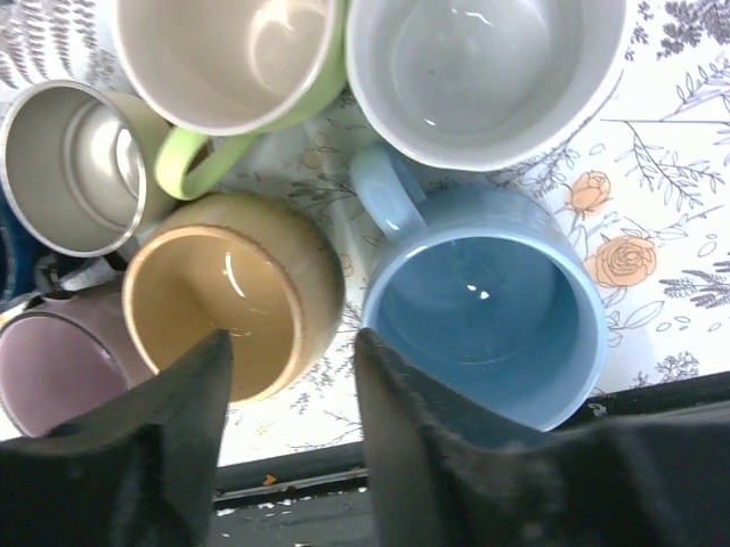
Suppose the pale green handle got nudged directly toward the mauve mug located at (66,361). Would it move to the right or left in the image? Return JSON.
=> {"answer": "left"}
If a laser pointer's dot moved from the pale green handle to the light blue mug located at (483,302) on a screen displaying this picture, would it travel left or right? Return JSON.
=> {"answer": "right"}
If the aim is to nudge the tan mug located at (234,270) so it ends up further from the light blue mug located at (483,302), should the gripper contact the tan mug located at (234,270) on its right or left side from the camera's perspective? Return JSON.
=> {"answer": "right"}
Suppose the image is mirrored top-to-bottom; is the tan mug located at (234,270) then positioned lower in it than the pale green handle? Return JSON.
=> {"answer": "no"}
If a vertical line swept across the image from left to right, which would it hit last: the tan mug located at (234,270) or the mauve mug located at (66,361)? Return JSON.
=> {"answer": "the tan mug"}
